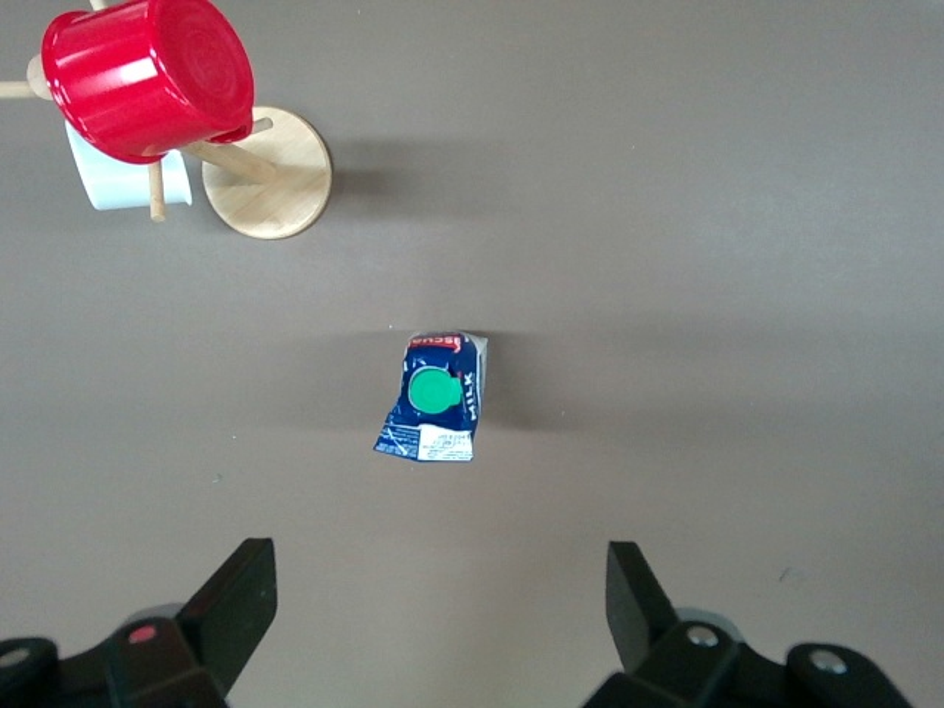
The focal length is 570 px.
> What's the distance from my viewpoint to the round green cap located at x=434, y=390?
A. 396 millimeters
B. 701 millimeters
A
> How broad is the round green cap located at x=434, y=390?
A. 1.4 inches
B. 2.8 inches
A
